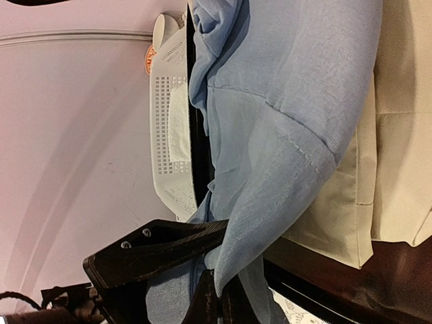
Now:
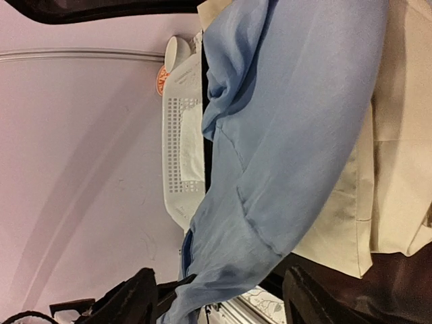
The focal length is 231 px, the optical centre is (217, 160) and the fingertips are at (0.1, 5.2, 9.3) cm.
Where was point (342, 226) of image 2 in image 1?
[339, 211]
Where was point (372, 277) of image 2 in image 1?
[372, 268]
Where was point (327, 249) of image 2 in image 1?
[323, 236]
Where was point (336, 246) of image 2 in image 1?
[333, 232]
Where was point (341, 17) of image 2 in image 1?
out of view
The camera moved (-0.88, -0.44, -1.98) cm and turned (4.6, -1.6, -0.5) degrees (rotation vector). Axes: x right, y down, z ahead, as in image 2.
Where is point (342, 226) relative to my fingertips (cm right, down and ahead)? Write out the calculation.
Same point in image 1: (339, 211)
Lens distortion: too large to triangulate
Depth ≈ 13.8 cm
Right of the camera ≈ 8.6 cm
Down from the camera ≈ 4.5 cm
Offset = (right, down, depth) - fingertips = (8.6, 4.5, 13.8) - (0.1, 5.2, 9.3) = (8.5, -0.7, 4.5) cm
Between the fingers? no
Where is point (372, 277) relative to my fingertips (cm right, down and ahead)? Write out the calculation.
Same point in image 1: (372, 268)
Lens distortion: too large to triangulate
Depth ≈ 14.8 cm
Right of the camera ≈ 13.3 cm
Down from the camera ≈ 10.0 cm
Offset = (right, down, depth) - fingertips = (13.3, 10.0, 14.8) - (0.1, 5.2, 9.3) = (13.2, 4.8, 5.5) cm
Between the fingers? no
